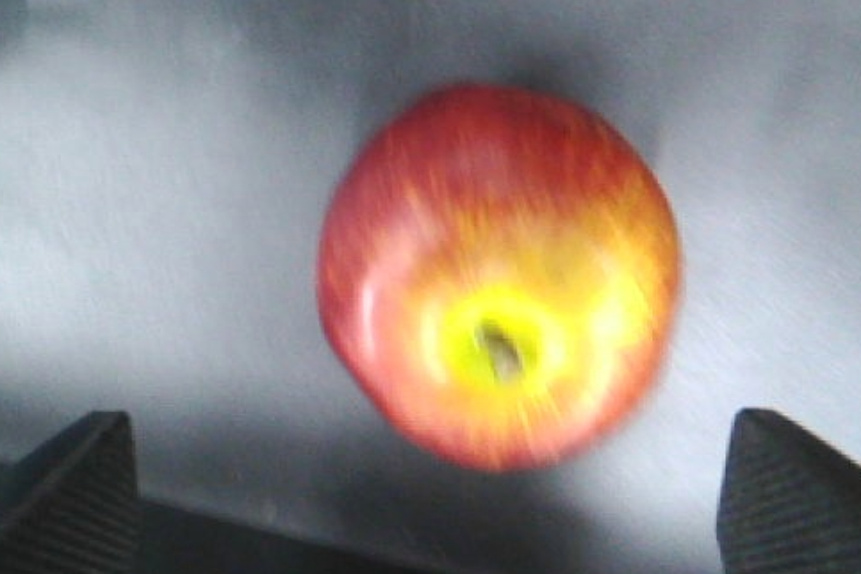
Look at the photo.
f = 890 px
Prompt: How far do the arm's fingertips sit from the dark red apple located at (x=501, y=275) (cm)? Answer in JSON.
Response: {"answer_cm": 3.8}

